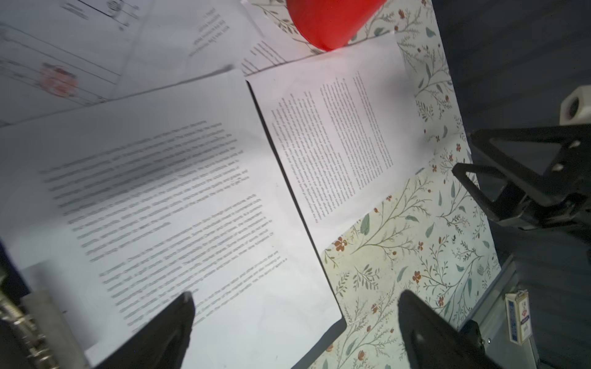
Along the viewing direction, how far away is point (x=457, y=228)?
Roughly 0.393 meters from the viewpoint.

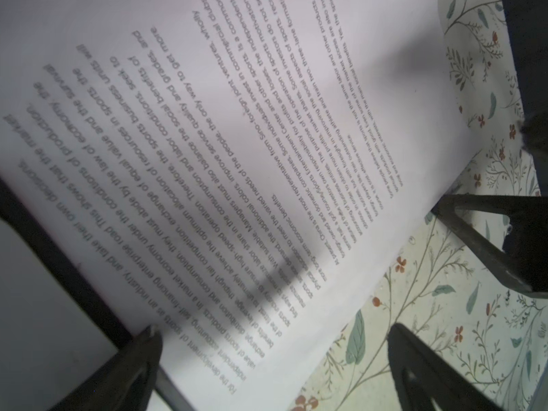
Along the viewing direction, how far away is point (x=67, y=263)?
Roughly 0.083 meters from the viewpoint.

